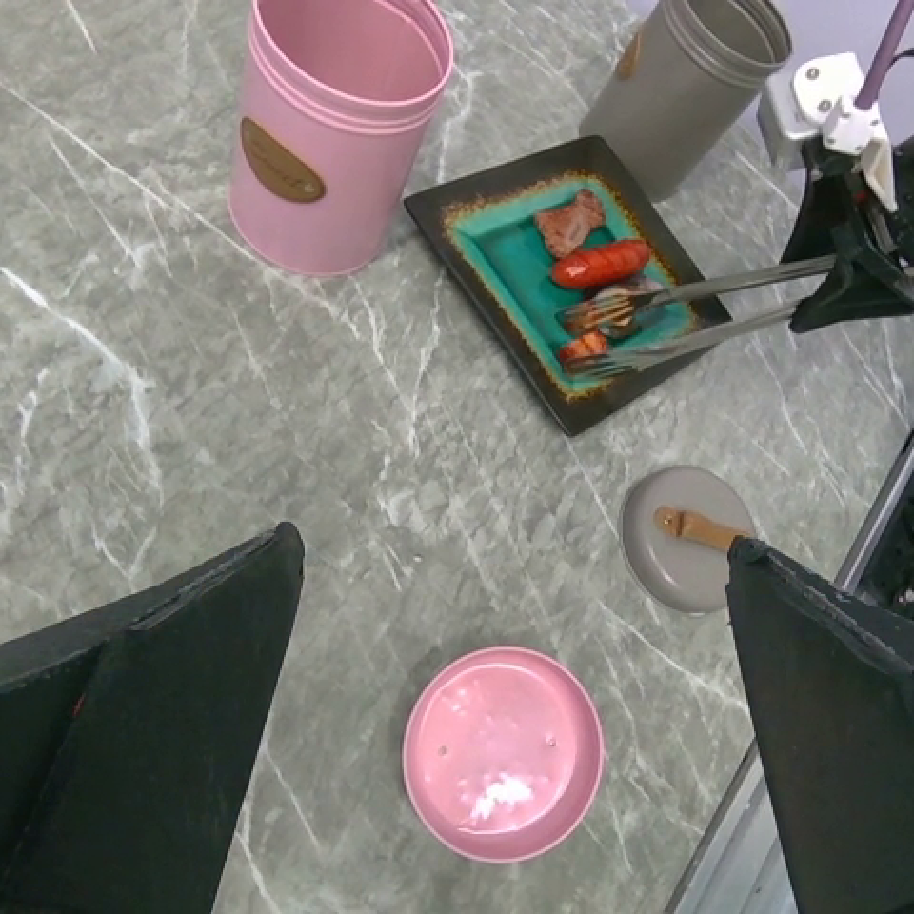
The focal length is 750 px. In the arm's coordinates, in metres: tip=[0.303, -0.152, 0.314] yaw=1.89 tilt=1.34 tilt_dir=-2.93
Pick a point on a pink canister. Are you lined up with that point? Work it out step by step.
Pink canister: at (343, 75)
Going straight down, the gripper lands at: (305, 711)
Gap right in the image ~ -0.044 m (as if seen from straight overhead; perspective puts the point's pixel right of the landing spot)
Gap up in the image ~ 0.365 m
Image right, in the arm's axes = (cos(yaw), sin(yaw)) = (cos(1.89), sin(1.89)) = (-0.314, 0.949)
Image up, in the arm's axes = (-sin(yaw), cos(yaw)) = (-0.949, -0.314)
Move = gap right * image right + gap up * image up = -0.044 * (-0.314, 0.949) + 0.365 * (-0.949, -0.314) = (-0.333, -0.156) m
New position = tip + move = (0.303, -0.152) + (-0.333, -0.156) = (-0.030, -0.308) m
Distance to move = sqrt((-0.333)**2 + (-0.156)**2) = 0.368 m
Lined up (within 0.02 m)? 0.368 >= 0.02, so no
